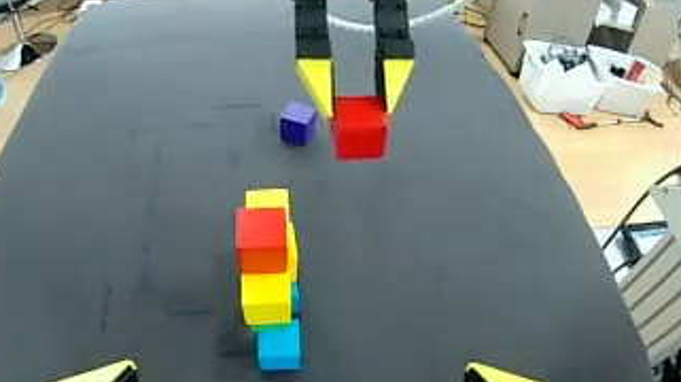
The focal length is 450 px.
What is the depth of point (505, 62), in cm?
204.9
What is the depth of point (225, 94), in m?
0.548
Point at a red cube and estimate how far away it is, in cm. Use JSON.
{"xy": [359, 117], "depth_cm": 26.7}
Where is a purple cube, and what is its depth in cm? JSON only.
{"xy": [300, 117], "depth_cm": 47.1}
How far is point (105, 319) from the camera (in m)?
0.348
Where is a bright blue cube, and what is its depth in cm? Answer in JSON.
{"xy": [281, 340], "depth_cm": 31.2}
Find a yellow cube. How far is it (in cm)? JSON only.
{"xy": [266, 293], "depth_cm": 27.3}
